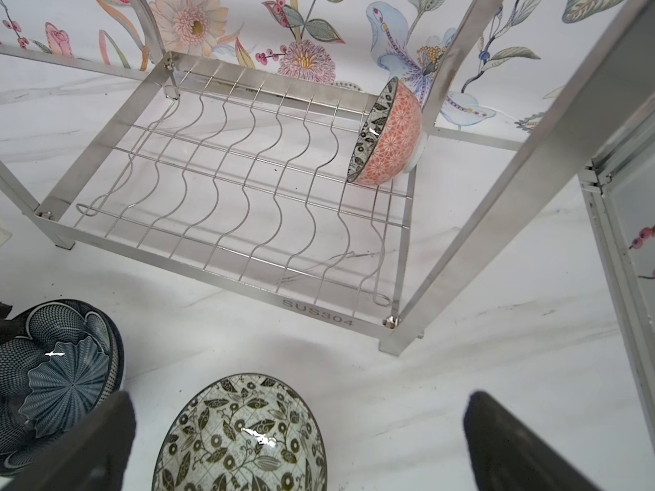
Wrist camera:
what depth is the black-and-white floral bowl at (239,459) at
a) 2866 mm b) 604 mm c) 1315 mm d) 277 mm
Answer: d)
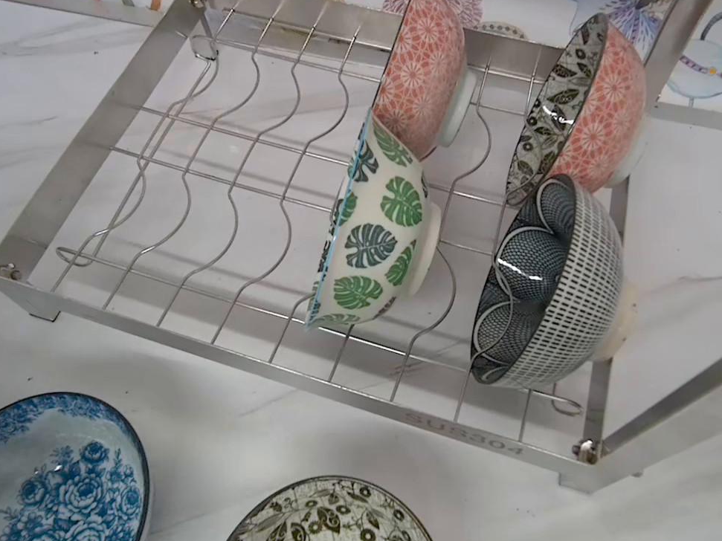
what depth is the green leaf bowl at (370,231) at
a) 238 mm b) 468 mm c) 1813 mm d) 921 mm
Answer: a)
